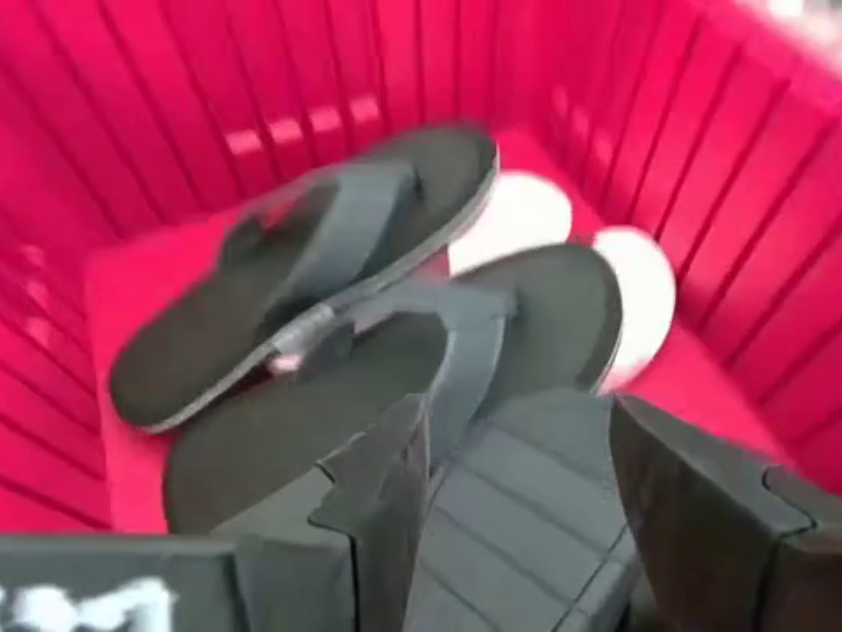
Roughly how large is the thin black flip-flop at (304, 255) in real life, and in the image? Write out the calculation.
True span ≈ 28.1 cm
Endpoints: (111, 387), (483, 133)
Span in the image = √((483 − 111)² + (387 − 133)²) = 450 px
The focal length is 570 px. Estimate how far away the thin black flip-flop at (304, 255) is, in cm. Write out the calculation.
Depth = focal length × true span / span in the image = 570 × 28.1 / 450 = 35.6 cm
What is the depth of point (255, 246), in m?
0.360
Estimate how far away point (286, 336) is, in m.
0.326
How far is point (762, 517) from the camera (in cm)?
6.1
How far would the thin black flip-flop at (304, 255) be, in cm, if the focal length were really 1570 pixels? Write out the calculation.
Depth = focal length × true span / span in the image = 1570 × 28.1 / 450 = 98.0 cm
